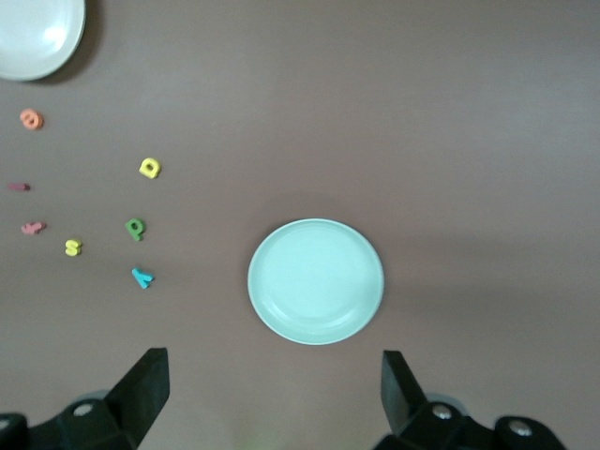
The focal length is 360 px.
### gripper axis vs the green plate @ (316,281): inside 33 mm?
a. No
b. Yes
a.

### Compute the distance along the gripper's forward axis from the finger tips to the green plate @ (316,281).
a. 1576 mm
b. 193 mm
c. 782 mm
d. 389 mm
d.

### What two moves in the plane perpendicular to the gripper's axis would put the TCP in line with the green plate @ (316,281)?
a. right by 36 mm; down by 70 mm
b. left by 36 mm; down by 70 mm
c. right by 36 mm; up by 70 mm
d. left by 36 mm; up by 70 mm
a.

